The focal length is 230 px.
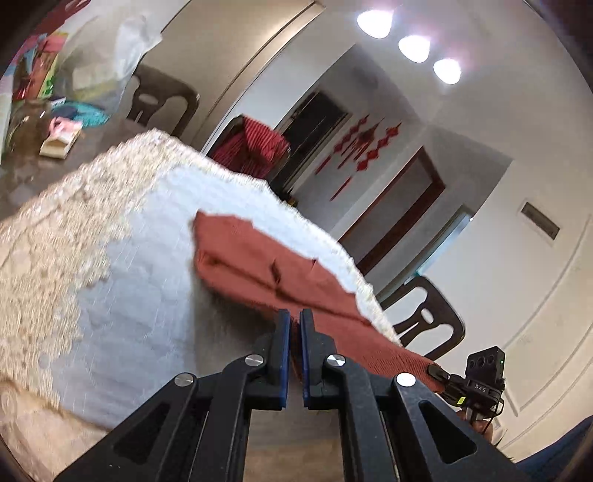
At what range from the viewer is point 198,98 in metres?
0.646

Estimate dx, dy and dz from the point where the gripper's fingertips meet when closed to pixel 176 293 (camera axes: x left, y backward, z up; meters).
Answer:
(0.122, -0.085, -0.005)

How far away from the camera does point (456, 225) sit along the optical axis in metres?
2.549

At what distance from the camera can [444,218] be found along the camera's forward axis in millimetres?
2647

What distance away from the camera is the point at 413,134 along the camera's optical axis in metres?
2.143

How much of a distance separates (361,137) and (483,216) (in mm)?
2231

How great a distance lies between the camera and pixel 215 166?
0.604 meters

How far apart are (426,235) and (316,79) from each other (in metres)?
2.413

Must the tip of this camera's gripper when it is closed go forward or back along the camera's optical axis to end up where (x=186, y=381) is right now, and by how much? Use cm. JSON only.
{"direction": "back", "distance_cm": 6.9}

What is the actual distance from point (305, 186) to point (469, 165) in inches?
97.82

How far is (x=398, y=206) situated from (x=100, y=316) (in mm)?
3388

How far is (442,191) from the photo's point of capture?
267.4 centimetres

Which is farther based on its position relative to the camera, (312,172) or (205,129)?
(312,172)

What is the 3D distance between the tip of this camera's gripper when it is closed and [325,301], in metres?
0.252

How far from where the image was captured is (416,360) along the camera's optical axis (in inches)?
10.41

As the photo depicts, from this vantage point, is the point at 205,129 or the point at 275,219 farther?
the point at 205,129

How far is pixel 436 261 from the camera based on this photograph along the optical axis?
144.4 cm

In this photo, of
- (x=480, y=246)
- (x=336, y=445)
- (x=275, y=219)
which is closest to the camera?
(x=336, y=445)

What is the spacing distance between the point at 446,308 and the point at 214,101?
4.630 ft

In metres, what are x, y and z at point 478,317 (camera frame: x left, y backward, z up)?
(-1.152, -1.034, -0.390)

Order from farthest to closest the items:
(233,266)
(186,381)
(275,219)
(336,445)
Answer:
(275,219) > (233,266) > (336,445) > (186,381)

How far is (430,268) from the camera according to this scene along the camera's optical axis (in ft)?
4.814

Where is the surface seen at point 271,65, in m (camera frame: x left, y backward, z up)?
(0.186, -1.440, 1.606)

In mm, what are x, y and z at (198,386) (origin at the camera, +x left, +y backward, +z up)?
(32, -63, -44)

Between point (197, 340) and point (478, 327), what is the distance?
1.521 metres

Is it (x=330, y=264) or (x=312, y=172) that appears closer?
(x=330, y=264)

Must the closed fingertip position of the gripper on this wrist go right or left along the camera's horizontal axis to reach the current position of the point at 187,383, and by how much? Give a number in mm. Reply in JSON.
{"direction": "left", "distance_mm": 34}
